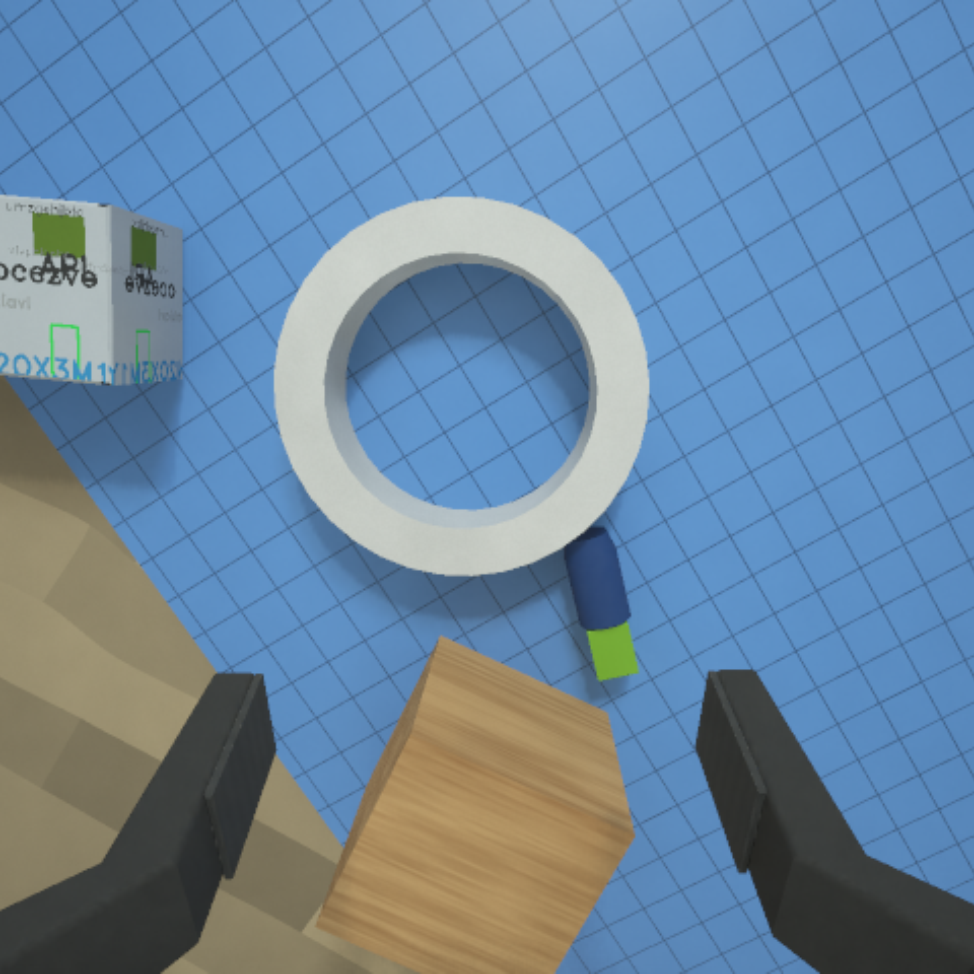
- Estimate the gripper-frame move that brings the fingertips to the roll of tape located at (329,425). No need to be exact.
- Left 44 mm, up 0 mm, forward 112 mm.
- how much further forward from the jaw tips to the box located at (13,287)
No need to be exact.
- 110 mm.
- Is the box located at (13,287) right of the gripper or left of it?
- Left.
- How far ahead, along the approach direction, is the plug from the gripper fingers? No need to be exact.
- 99 mm.
- Do I correct left or right to get aligned with the plug?
- Right.
- Find how much the box located at (13,287) is above or below the end effector axis, per the wrist camera. No need to be exact.
- Up 39 mm.
- Work out how much the end effector should move sideways and vertically to point at the block located at (481,824). No need to be exact.
- Left 2 mm, down 82 mm.
- Relative to where the hand is now, is the spot at (212,222) left or right?
- Left.
